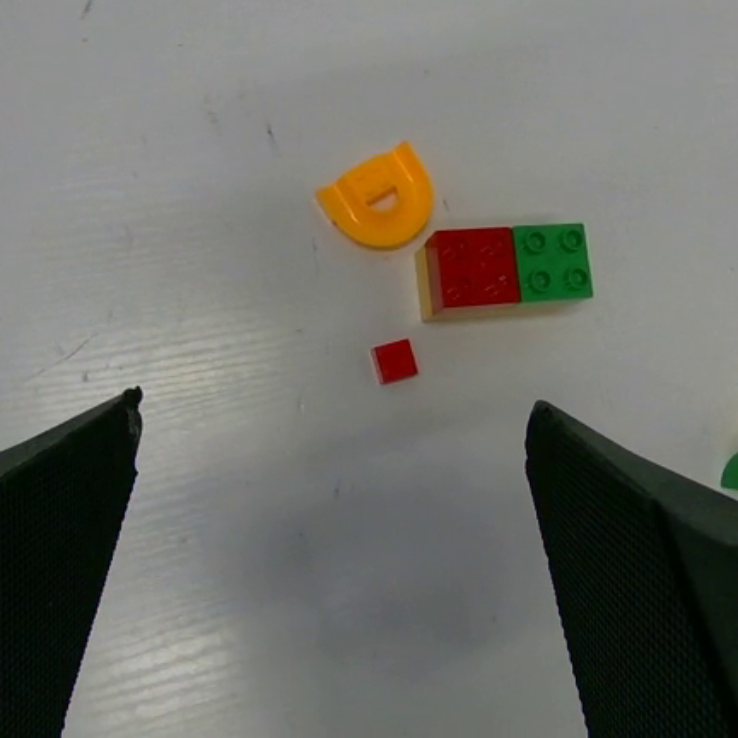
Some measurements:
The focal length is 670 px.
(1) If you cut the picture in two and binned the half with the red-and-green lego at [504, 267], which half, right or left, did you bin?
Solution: right
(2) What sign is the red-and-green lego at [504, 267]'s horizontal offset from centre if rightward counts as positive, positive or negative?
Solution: positive
